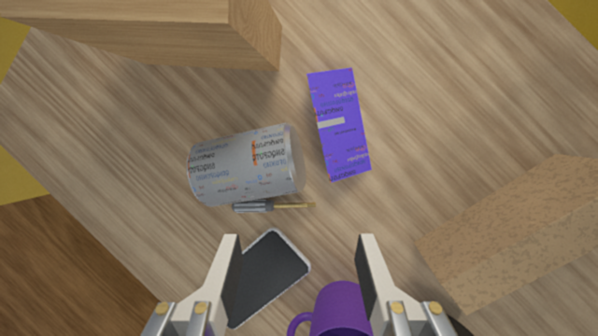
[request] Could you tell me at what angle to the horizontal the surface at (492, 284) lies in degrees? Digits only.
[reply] 0
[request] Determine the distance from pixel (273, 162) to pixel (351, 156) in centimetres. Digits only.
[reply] 9.7
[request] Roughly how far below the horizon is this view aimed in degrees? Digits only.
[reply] 77
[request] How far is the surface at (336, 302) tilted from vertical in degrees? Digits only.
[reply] 2
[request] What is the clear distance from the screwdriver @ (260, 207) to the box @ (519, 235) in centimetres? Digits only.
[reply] 12.3
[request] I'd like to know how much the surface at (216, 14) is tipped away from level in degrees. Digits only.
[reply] 0
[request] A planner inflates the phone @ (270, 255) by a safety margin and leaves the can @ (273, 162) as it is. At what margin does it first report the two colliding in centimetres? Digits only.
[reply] 5.4
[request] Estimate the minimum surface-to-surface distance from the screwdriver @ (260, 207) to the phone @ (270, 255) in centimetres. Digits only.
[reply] 2.3
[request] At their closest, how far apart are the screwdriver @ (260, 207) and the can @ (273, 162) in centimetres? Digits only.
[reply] 1.3
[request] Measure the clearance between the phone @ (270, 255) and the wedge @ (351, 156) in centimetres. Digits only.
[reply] 9.4
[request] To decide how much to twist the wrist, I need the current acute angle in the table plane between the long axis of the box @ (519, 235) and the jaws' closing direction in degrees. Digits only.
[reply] 40
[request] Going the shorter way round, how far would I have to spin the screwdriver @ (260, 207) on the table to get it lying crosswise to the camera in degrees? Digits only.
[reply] 4
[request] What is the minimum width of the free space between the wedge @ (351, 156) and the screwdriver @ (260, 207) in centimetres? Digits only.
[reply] 3.4
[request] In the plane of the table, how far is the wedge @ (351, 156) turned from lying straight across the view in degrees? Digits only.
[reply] 77
